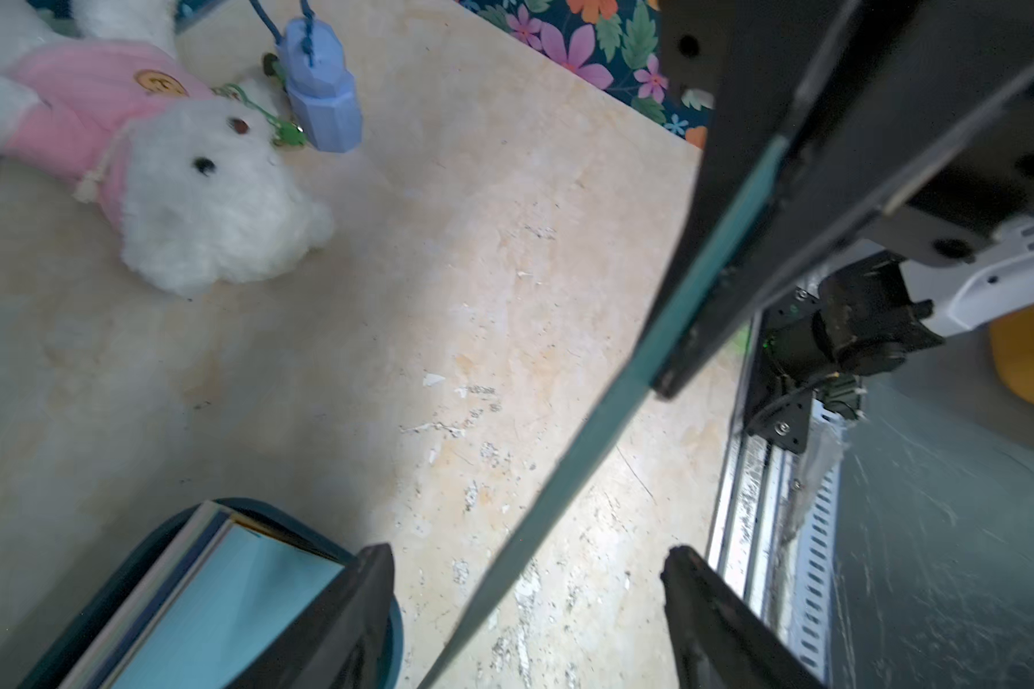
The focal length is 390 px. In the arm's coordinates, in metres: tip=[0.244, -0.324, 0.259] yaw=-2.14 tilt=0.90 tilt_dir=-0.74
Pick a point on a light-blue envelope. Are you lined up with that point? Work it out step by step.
Light-blue envelope: at (239, 595)
Spot straight below the gripper: (472, 538)
Gap right in the image: about -0.130 m
Gap up in the image: about -0.024 m
Image right, in the arm's axes = (cos(yaw), sin(yaw)) = (cos(-2.14), sin(-2.14)) = (-0.539, -0.842)
Image up, in the arm's axes = (-sin(yaw), cos(yaw)) = (0.842, -0.539)
Move = gap right * image right + gap up * image up = -0.130 * (-0.539, -0.842) + (-0.024) * (0.842, -0.539) = (0.050, 0.122) m
Target = tip + move = (0.244, -0.324) + (0.050, 0.122) = (0.294, -0.202) m
Length of the move = sqrt(0.050^2 + 0.122^2) = 0.132 m
Lined up (within 0.02 m)? 0.132 >= 0.02, so no
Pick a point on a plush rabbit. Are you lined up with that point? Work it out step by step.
Plush rabbit: at (196, 196)
Spot straight below the gripper: (472, 538)
Gap right in the image: about -0.205 m
Gap up in the image: about 0.203 m
Image right, in the arm's axes = (cos(yaw), sin(yaw)) = (cos(-2.14), sin(-2.14)) = (-0.539, -0.842)
Image up, in the arm's axes = (-sin(yaw), cos(yaw)) = (0.842, -0.539)
Move = gap right * image right + gap up * image up = -0.205 * (-0.539, -0.842) + 0.203 * (0.842, -0.539) = (0.281, 0.063) m
Target = tip + move = (0.244, -0.324) + (0.281, 0.063) = (0.525, -0.261) m
Length of the move = sqrt(0.281^2 + 0.063^2) = 0.288 m
Lined up (within 0.02 m)? 0.288 >= 0.02, so no
